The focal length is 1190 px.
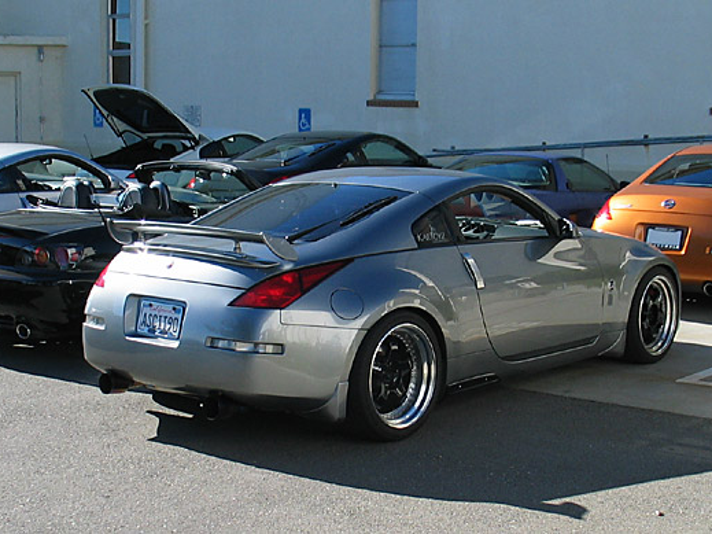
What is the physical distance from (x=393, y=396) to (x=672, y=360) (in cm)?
292

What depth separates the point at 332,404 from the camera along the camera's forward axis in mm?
5917

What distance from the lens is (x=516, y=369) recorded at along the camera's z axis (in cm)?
708

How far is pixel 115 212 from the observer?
910cm

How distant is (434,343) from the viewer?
639 centimetres

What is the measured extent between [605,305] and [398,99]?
526 inches

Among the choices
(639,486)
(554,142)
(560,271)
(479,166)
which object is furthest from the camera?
(554,142)

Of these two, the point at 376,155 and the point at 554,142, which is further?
the point at 554,142

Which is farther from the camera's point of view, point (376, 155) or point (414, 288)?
point (376, 155)

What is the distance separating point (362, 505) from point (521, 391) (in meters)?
2.40

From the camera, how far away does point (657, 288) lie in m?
8.34

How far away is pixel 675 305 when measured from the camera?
333 inches

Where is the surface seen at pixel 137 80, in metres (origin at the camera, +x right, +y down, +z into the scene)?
(-4.36, -3.73, 23.75)

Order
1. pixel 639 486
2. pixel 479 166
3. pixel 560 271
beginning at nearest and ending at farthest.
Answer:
pixel 639 486
pixel 560 271
pixel 479 166

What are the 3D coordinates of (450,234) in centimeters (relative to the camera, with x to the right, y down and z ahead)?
(53, -19, 674)

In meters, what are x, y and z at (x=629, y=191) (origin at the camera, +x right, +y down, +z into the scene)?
(2.42, -0.67, 10.68)

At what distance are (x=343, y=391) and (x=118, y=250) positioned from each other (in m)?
2.93

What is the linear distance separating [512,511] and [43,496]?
208cm

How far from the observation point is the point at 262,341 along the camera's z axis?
5724 millimetres

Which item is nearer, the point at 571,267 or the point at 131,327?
the point at 131,327

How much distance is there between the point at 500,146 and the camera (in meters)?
19.2

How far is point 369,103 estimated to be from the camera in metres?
20.9

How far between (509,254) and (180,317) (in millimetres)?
2122
